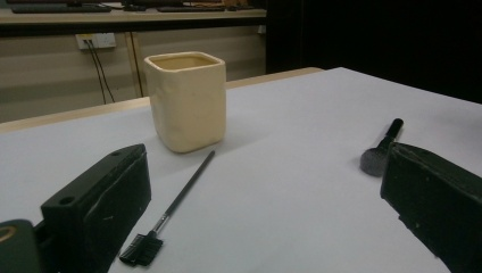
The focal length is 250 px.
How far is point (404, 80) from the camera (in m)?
1.026
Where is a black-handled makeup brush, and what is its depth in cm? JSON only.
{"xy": [141, 251], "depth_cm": 19.5}
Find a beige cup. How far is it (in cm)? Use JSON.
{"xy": [187, 74], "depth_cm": 26.4}
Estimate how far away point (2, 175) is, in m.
0.273
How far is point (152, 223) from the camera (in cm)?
22.2
